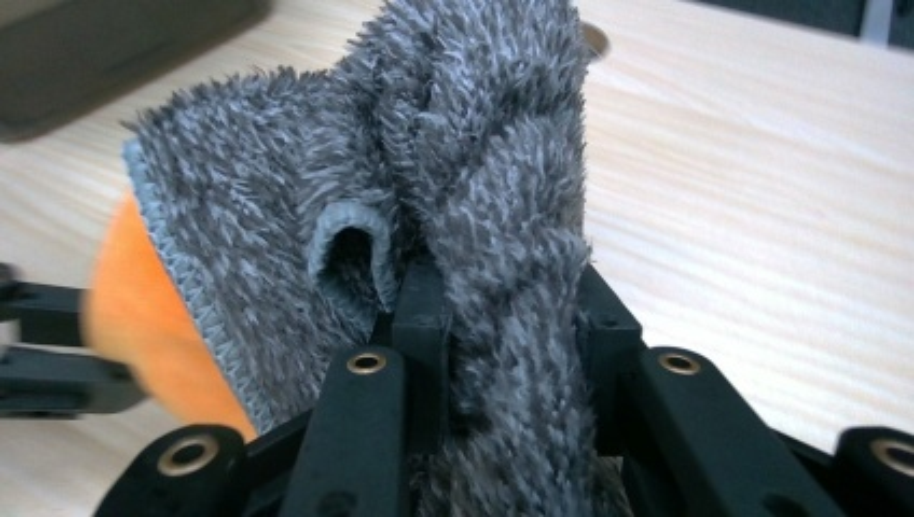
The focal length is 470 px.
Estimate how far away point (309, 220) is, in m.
0.09
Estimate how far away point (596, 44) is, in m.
0.32
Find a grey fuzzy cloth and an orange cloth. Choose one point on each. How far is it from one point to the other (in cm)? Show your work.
Grey fuzzy cloth: pixel (315, 173), depth ≈ 9.0 cm
Orange cloth: pixel (147, 337), depth ≈ 11.4 cm
Gap across the image ≈ 6.0 cm
Depth gap = 11.4 − 9.0 = 2.4 cm
Distance = √(gap across the image² + depth gap²) = √(6.0² + 2.4²) = 6.5 cm
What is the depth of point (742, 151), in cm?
27.0
